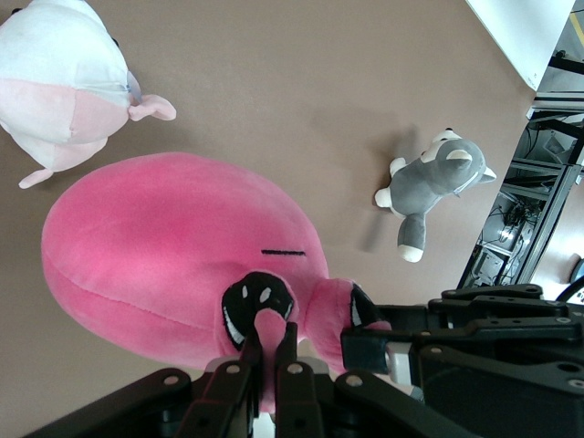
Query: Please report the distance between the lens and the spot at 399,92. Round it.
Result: roughly 69 centimeters
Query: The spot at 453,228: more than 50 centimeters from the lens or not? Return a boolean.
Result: true
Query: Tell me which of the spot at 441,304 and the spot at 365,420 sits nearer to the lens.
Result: the spot at 365,420
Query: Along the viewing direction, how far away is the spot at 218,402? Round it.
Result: roughly 9 centimeters
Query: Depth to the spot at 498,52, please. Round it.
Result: roughly 85 centimeters
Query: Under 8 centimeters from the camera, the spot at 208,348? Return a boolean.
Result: false
